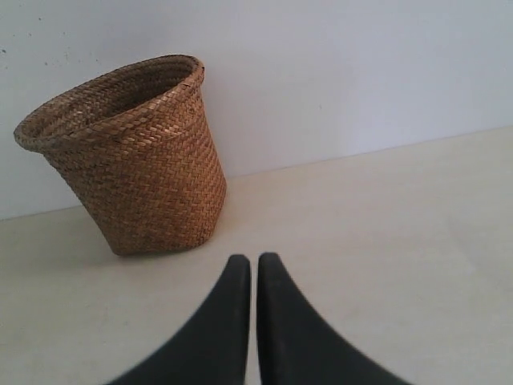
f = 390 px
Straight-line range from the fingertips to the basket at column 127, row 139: 39.3 centimetres.
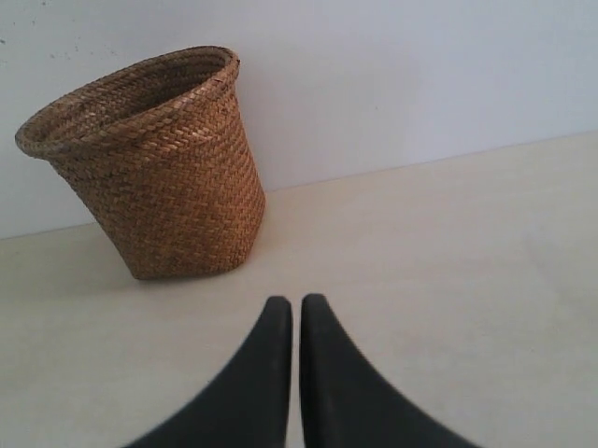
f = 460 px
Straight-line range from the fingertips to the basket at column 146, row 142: 38.9 centimetres.
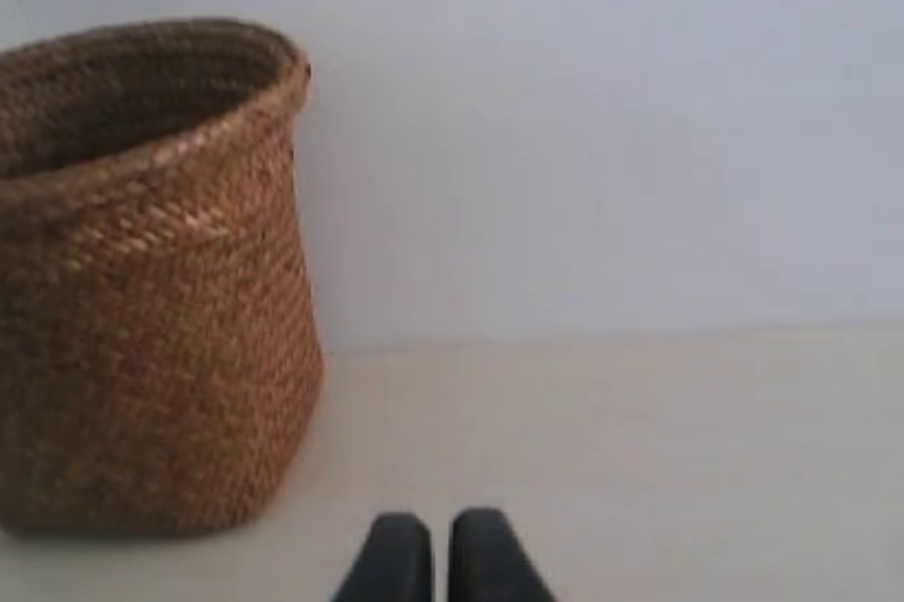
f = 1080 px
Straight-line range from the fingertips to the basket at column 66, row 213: 38.6 centimetres.
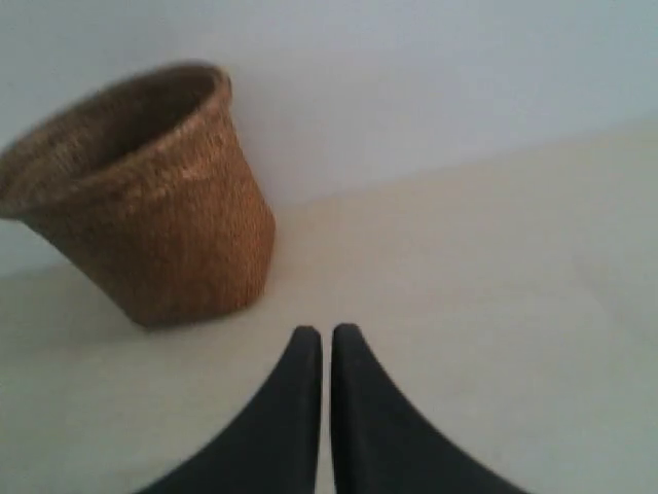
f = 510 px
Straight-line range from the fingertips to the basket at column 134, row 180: 35.7 centimetres.
